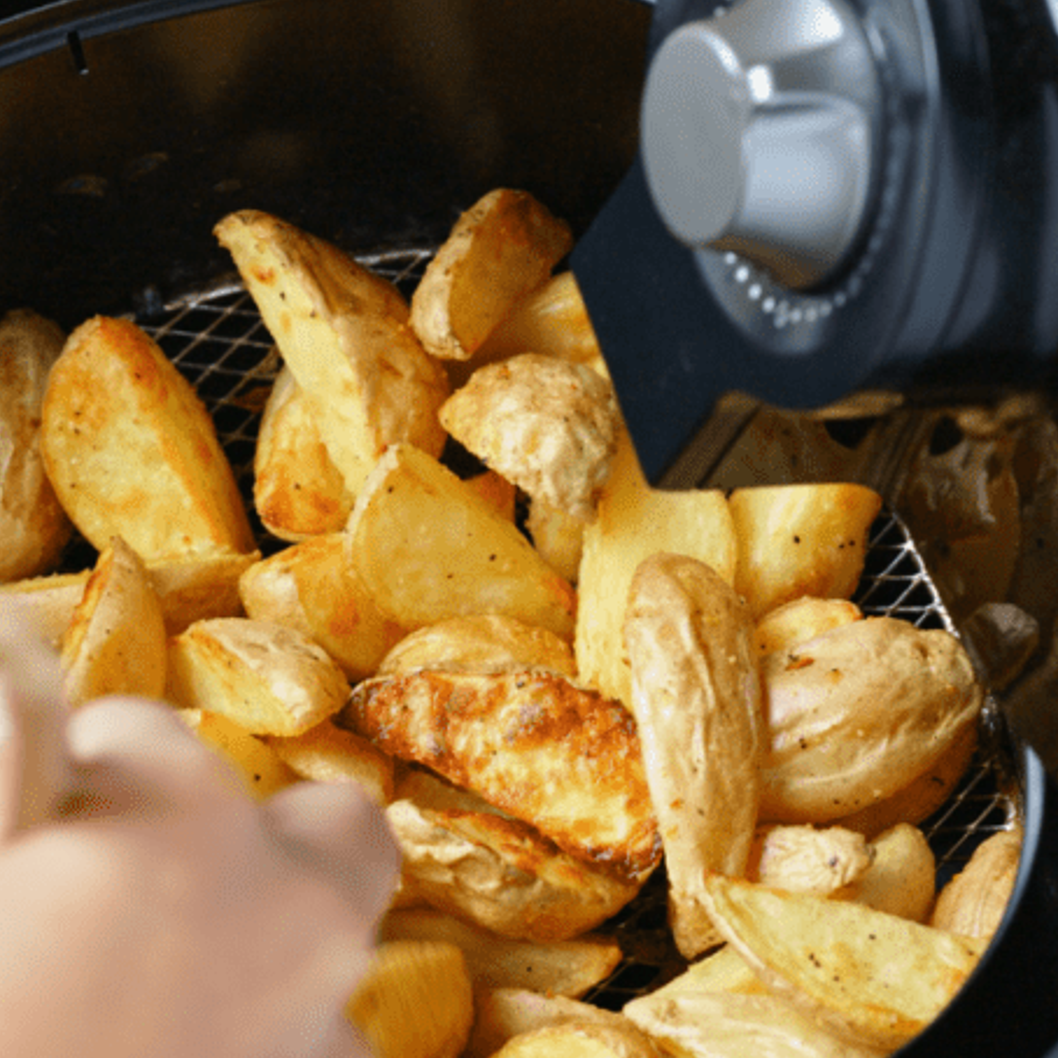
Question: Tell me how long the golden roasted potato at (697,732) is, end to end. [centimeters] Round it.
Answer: 6 centimeters end to end.

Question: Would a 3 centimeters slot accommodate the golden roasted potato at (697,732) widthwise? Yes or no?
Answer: yes

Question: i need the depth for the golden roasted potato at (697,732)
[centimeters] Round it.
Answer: Estimated at 36 centimeters.

